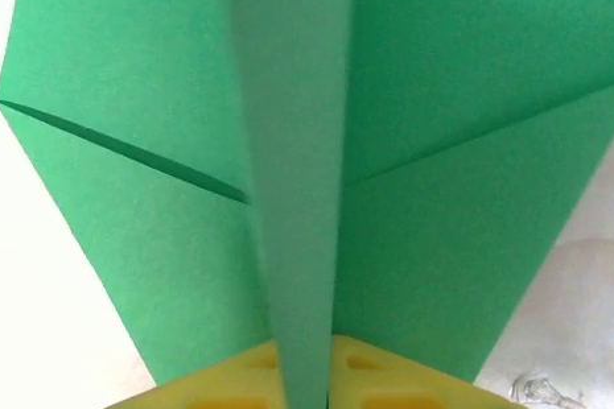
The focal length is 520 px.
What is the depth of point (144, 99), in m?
0.08
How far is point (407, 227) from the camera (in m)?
0.08
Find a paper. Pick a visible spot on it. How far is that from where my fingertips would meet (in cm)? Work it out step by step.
Where the fingertips would meet: at (316, 360), depth ≈ 9.3 cm
Paper: at (205, 66), depth ≈ 7.9 cm
Ahead = object depth - fingertip depth = 7.9 - 9.3 = -1.4 cm
Right of the fingertips ≈ -1.7 cm
Down from the fingertips ≈ -5.0 cm
Distance = √(ahead² + right² + down²) = √((-1.4)² + (-1.7)² + (-5.0)²) = 5.5 cm
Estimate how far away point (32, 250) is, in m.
0.09
